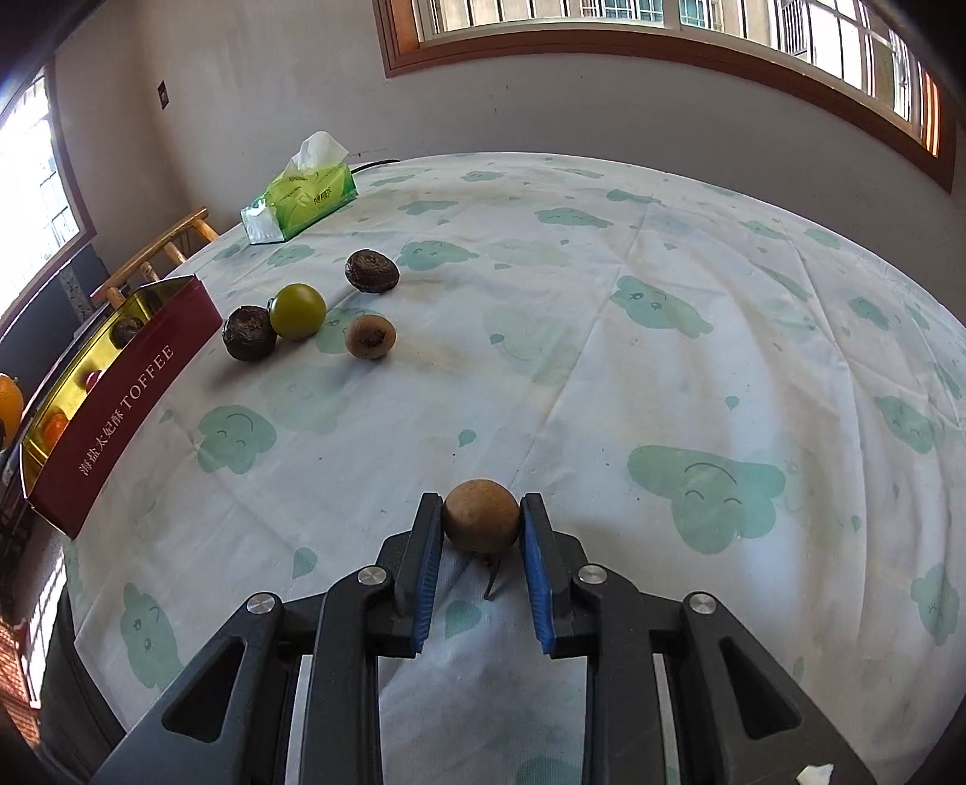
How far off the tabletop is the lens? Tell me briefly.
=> The camera is at 12.2 cm.
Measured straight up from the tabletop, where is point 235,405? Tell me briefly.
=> It's 0.0 cm up.
